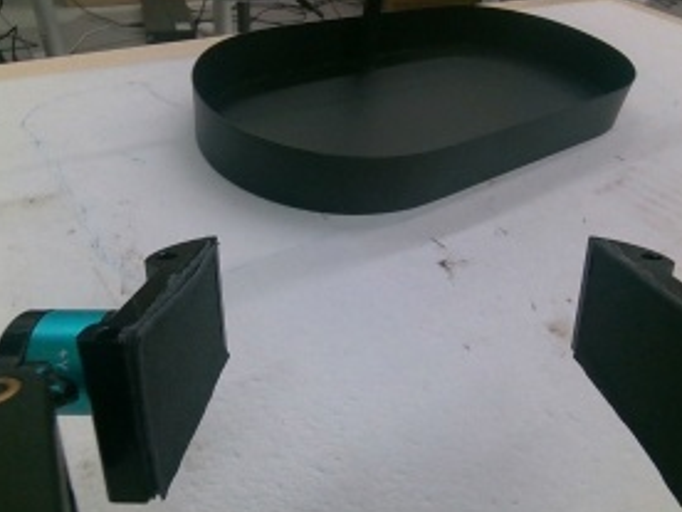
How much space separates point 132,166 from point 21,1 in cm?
225.1

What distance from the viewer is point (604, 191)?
28.7 centimetres

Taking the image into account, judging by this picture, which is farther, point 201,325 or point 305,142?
point 305,142

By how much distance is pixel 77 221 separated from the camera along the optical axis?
228mm

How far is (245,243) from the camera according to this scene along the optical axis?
22.6cm

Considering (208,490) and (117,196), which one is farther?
(117,196)

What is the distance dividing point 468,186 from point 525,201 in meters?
0.030

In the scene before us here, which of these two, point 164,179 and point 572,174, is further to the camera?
point 572,174

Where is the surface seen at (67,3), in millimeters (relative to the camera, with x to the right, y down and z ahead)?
(-1075, -994, 2149)

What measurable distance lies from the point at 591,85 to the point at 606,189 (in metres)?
0.129

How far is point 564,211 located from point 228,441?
19.8cm

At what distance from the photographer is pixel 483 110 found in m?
0.346

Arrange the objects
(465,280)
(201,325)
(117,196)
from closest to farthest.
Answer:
(201,325) → (465,280) → (117,196)

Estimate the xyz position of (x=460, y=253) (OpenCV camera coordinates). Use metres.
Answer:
(0.053, -0.001, 0.234)

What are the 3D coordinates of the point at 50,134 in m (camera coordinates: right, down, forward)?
(-0.149, -0.062, 0.279)

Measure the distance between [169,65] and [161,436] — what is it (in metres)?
0.331

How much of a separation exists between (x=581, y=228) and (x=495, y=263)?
0.059 meters

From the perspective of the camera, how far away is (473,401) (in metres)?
0.175

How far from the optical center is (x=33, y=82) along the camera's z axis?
12.60 inches

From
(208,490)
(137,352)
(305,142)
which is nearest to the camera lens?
(137,352)

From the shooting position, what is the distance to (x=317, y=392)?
17.3cm

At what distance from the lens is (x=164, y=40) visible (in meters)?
1.998

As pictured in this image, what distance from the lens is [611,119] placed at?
336mm
